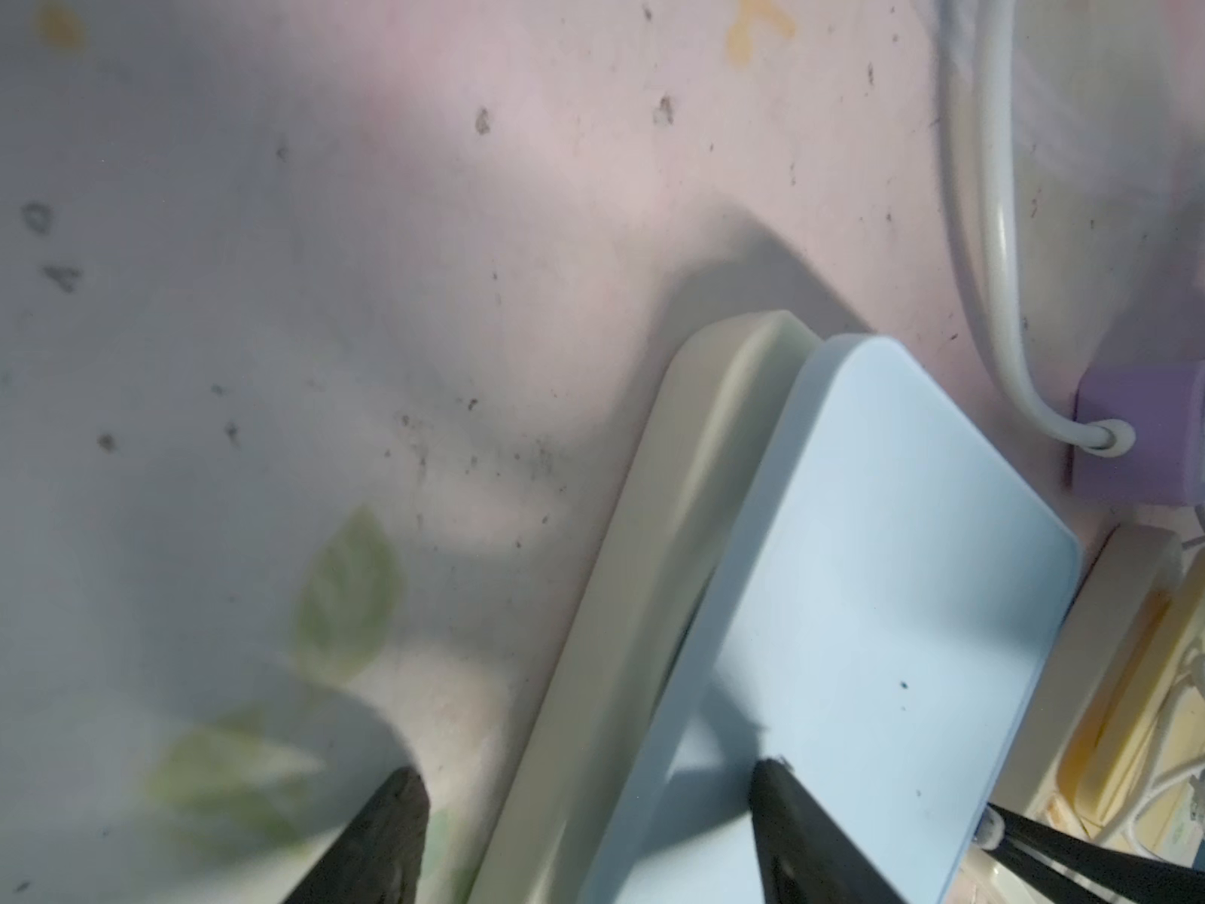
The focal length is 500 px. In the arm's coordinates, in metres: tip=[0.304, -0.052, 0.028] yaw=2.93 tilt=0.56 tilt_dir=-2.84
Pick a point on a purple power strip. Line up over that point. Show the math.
Purple power strip: at (1182, 465)
Going straight down, the gripper lands at: (586, 770)
Gap right in the image ≈ 0.228 m
Gap up in the image ≈ 0.038 m
Image right, in the arm's axes = (cos(yaw), sin(yaw)) = (cos(2.93), sin(2.93)) = (-0.978, 0.210)
Image up, in the arm's axes = (-sin(yaw), cos(yaw)) = (-0.210, -0.978)
Move = gap right × image right + gap up × image up = 0.228 × (-0.978, 0.210) + 0.038 × (-0.210, -0.978) = (-0.231, 0.011) m
Goal = tip + move = (0.304, -0.052) + (-0.231, 0.011) = (0.073, -0.041) m
Distance to move = √((-0.231)² + 0.011²) = 0.231 m
Lined up before moving (within 0.02 m)? 0.231 ≥ 0.02, so no
